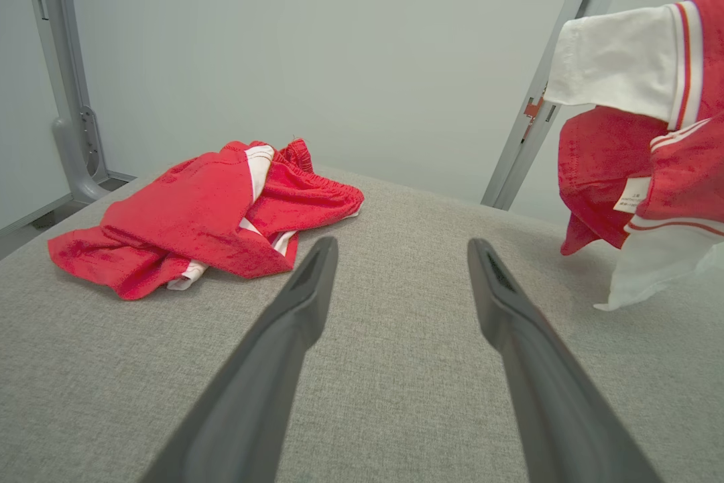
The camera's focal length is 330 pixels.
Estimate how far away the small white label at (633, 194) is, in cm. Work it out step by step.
Real size ~ 3.0 cm
Edges: (624, 212), (642, 177)
Size in pixels = sqrt((642 - 624)**2 + (212 - 177)**2) = 39 px
Distance = focal length * real size / size in pixels = 330 * 3.0 / 39 = 25.4 cm
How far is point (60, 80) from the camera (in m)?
0.609
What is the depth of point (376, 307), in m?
0.252
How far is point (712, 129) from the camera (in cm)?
20.1
